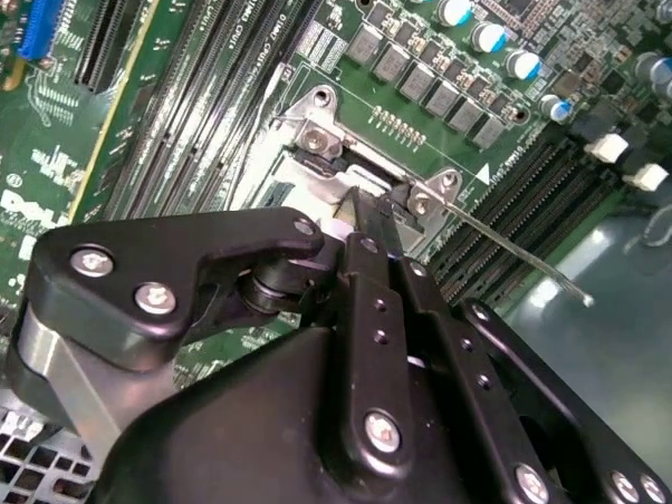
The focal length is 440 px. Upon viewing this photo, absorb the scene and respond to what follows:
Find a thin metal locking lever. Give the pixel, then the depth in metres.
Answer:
(539,265), 0.182 metres

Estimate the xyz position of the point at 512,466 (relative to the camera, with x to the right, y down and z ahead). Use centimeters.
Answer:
(2.7, 3.3, 6.8)

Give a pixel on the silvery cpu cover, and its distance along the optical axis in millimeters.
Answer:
(329, 171), 154 millimeters

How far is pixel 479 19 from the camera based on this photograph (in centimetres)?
13.6

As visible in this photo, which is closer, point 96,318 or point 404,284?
point 96,318

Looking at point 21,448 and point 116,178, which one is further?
point 21,448

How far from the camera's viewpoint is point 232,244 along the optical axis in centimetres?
9.3

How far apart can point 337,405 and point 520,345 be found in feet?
0.221

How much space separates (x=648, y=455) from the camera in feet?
0.418

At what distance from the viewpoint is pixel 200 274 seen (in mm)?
85

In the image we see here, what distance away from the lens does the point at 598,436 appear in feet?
0.301

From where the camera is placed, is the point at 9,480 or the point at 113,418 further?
the point at 9,480

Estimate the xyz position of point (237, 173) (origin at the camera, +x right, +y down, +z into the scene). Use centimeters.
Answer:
(-3.6, -2.9, 16.1)

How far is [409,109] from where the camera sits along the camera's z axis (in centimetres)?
15.2

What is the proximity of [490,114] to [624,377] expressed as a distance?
0.097 m

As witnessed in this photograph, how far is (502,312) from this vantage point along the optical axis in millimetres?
196

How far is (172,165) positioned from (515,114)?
12.2 cm

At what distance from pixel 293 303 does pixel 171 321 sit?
0.047m

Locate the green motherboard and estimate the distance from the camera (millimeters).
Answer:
(42,124), 152 millimeters

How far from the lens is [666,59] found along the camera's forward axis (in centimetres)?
13.7
